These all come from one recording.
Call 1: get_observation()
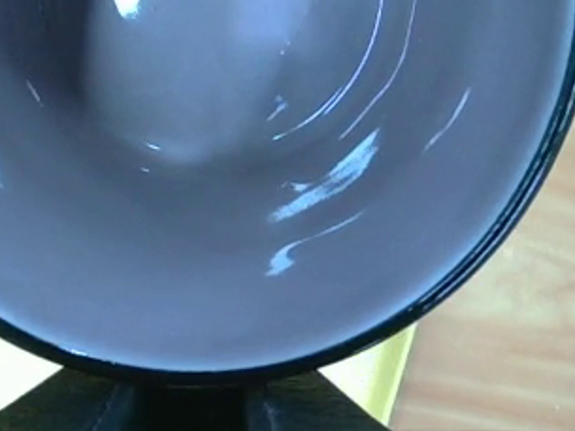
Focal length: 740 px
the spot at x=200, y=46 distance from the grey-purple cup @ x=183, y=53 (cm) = 0.3
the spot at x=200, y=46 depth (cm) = 12.5
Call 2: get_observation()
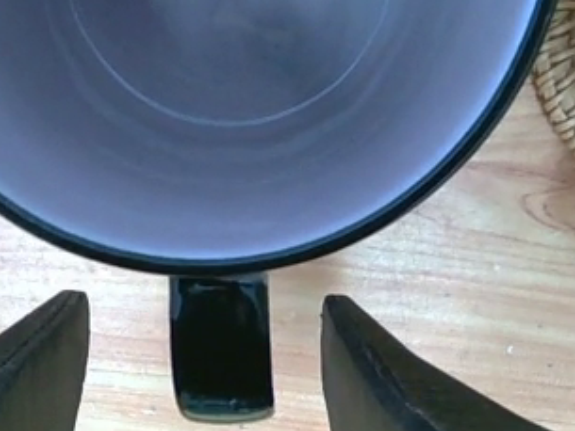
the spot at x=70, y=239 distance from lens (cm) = 9.5
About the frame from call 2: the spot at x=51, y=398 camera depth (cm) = 11.6
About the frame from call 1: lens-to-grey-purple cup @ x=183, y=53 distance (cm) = 12.4
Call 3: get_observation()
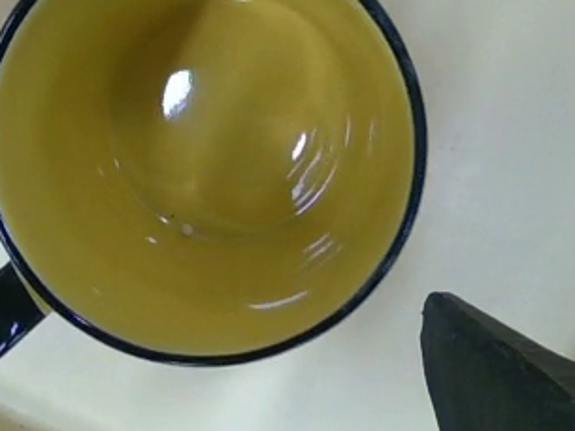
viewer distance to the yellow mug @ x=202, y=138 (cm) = 22.0
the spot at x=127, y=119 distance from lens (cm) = 21.3
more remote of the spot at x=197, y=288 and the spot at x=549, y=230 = spot at x=549, y=230
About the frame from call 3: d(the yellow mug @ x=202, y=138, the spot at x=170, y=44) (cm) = 2.9
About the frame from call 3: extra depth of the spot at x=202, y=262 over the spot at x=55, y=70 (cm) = 3.9
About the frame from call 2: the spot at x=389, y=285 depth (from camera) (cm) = 19.8
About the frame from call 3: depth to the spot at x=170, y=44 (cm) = 21.1
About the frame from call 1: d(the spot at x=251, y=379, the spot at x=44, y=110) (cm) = 5.5
